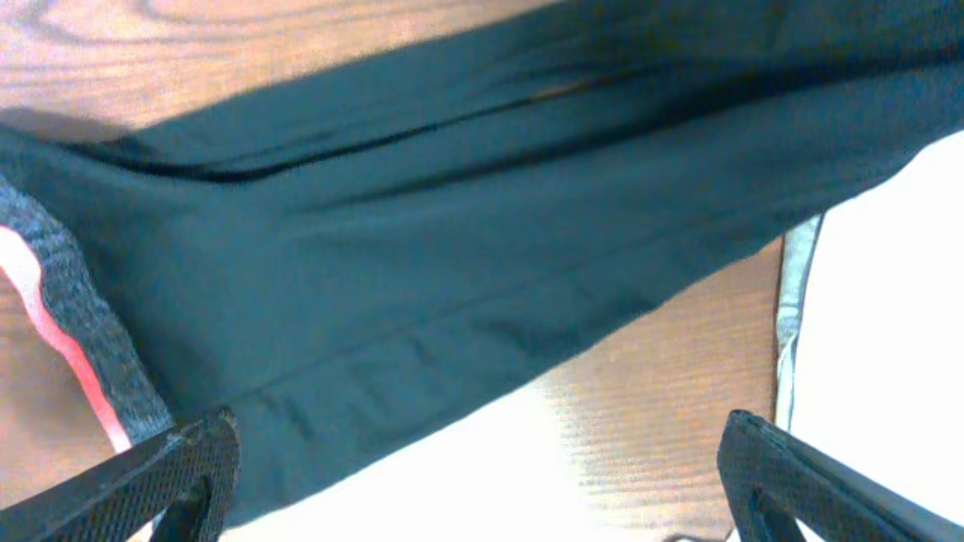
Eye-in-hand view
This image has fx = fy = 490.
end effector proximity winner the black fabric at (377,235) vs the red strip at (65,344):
The black fabric.
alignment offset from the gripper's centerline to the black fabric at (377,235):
Left: 7.0 cm, then down: 4.6 cm.
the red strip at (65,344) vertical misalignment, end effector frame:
Down: 12.6 cm.
